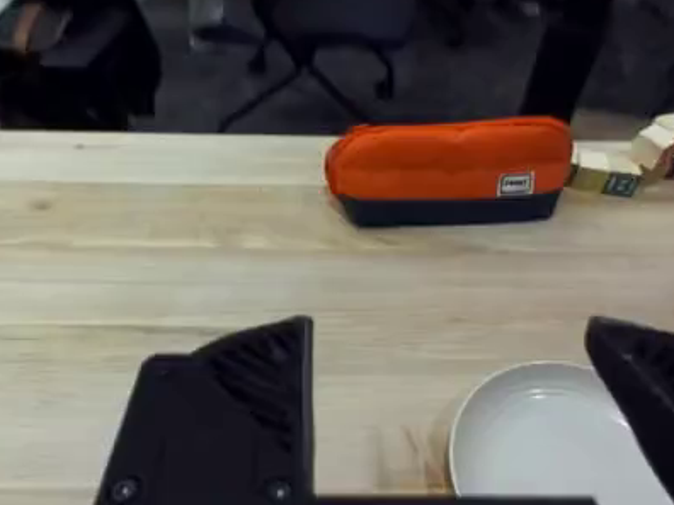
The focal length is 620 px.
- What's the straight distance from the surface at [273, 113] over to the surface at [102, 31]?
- 36.0 inches or so.
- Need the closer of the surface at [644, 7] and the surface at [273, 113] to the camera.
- Looks like the surface at [273, 113].
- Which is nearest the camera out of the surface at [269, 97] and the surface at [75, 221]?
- The surface at [75, 221].
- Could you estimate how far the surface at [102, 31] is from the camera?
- That's 47.2 inches.
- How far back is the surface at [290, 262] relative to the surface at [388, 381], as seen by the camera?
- About 3.2 inches further away.
